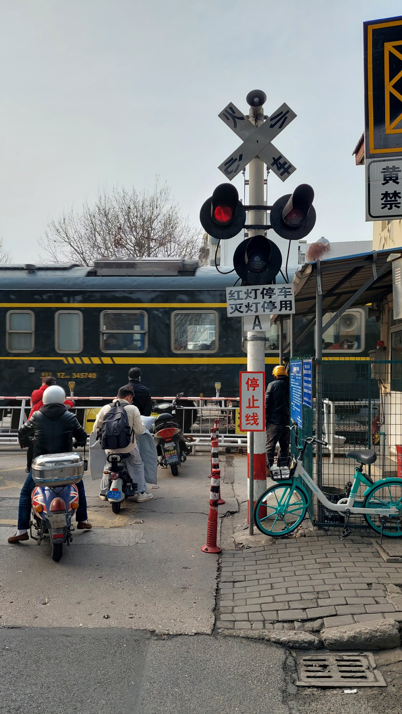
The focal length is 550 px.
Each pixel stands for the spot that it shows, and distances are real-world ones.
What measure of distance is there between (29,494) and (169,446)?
366cm

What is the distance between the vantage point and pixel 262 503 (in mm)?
6070

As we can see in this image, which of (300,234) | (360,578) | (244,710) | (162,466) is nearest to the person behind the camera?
(244,710)

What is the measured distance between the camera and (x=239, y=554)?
18.8ft

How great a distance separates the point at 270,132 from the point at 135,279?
23.3 feet

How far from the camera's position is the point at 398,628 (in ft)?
13.1

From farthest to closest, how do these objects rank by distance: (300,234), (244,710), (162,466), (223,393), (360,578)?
(223,393), (162,466), (300,234), (360,578), (244,710)

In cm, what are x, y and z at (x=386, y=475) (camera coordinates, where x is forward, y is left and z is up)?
(759, -256, -164)

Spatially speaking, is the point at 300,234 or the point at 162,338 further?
the point at 162,338

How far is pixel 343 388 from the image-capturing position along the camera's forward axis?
26.4 feet

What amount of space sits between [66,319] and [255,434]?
7.84 metres

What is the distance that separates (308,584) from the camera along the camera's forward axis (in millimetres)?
4762

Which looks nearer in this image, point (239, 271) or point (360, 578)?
point (360, 578)

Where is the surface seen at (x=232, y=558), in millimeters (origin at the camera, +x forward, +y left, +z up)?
(5621, -322, -2065)

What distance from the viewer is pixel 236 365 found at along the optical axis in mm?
12484

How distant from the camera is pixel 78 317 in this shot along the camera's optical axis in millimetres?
12844

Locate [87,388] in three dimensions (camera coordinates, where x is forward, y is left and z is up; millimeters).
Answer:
(12820, 2651, -724)

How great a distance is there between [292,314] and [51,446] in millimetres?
3379

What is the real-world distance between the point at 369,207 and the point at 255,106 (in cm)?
271

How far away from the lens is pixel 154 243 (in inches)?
1131

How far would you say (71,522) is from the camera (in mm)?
5926

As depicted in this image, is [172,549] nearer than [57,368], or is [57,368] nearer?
[172,549]

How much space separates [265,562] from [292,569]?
0.36 metres
